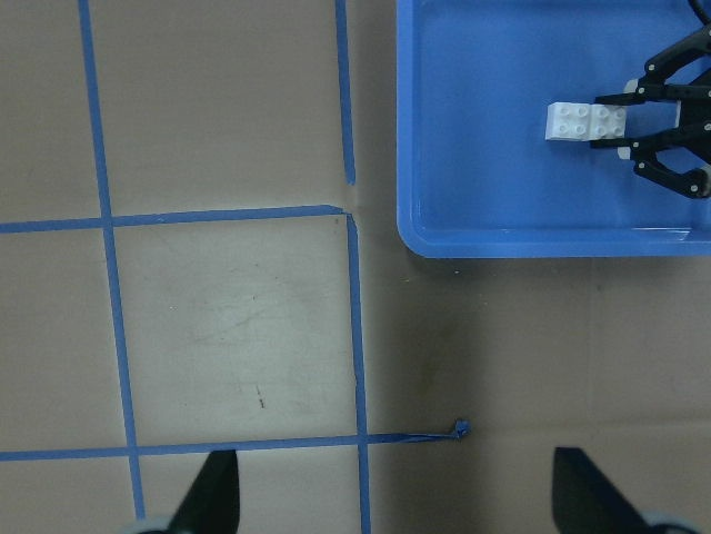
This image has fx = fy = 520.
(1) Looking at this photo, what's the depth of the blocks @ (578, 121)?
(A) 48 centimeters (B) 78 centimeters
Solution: (A) 48 centimeters
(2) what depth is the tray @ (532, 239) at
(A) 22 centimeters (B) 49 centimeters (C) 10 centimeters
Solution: (B) 49 centimeters
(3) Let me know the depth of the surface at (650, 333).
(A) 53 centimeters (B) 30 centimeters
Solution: (A) 53 centimeters
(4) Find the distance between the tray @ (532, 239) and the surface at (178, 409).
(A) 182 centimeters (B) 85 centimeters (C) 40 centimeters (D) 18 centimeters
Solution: (C) 40 centimeters
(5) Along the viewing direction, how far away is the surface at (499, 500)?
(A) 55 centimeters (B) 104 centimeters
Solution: (A) 55 centimeters
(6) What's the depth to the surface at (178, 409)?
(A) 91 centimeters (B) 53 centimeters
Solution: (B) 53 centimeters
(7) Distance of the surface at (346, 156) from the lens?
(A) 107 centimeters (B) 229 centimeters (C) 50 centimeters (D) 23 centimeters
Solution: (C) 50 centimeters
